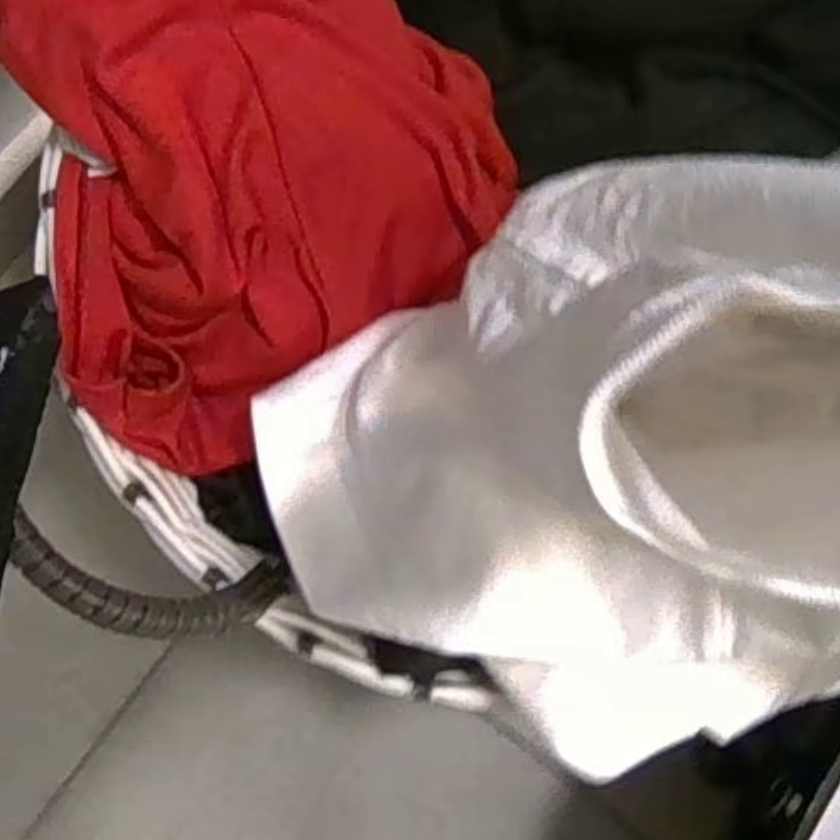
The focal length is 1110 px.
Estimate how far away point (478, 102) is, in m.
0.399
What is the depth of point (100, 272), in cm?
39.9
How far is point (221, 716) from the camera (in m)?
0.660
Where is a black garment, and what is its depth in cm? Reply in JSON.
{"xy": [672, 7], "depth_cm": 41.8}
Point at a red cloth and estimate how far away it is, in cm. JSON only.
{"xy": [199, 37], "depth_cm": 37.0}
